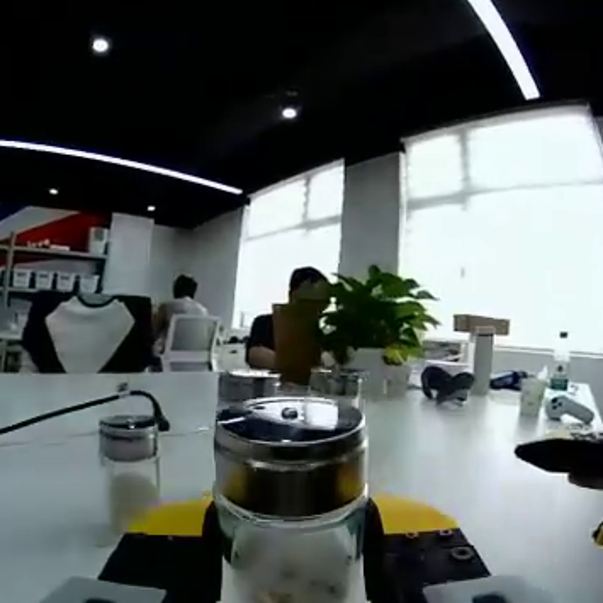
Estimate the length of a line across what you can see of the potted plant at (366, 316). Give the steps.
Real size ~ 30.5 cm
Opposite edges: (330, 297), (421, 345)
Apparent size = sqrt((421 - 330)**2 + (345 - 297)**2) = 103 px
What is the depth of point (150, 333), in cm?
110.5
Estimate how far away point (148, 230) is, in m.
4.88
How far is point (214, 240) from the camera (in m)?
4.89
